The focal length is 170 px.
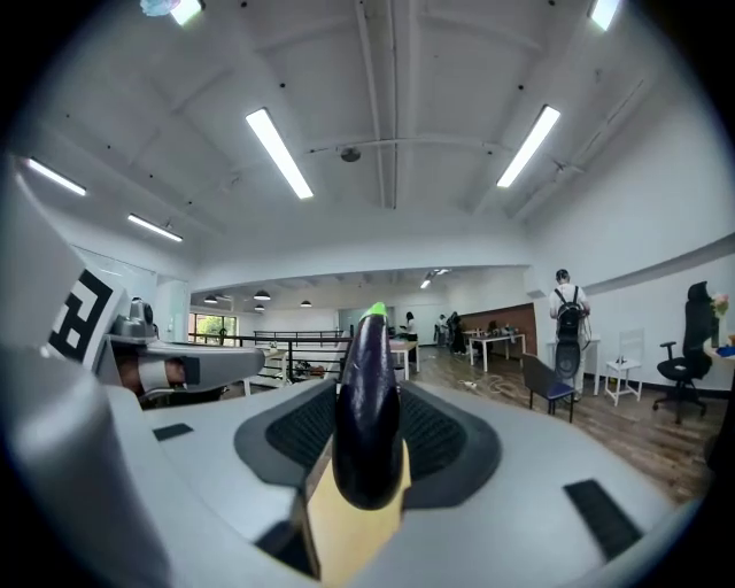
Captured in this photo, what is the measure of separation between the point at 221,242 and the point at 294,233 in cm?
238.0

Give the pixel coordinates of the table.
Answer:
[346, 534]

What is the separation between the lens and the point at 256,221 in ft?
11.851

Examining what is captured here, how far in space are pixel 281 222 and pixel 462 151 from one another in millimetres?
3784

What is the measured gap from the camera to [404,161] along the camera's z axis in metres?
2.165

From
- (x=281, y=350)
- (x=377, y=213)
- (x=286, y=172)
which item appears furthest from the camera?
(x=377, y=213)

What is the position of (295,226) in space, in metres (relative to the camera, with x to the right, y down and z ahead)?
(-1.647, -1.538, 3.467)

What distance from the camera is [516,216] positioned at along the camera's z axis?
289.1cm

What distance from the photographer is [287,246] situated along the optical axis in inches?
134.62

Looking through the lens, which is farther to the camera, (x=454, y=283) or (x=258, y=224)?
(x=454, y=283)

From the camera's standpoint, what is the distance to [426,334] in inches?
234.69

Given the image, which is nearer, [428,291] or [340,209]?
[340,209]

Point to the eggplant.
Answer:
(370, 402)

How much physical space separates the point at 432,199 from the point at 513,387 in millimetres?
3875

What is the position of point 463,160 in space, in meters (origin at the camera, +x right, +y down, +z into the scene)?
(1.486, -2.200, 2.157)

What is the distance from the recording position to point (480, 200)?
2754 millimetres

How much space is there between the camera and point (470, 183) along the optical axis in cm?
262.5

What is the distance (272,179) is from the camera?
98.89 inches

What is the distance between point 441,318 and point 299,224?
535.3 cm
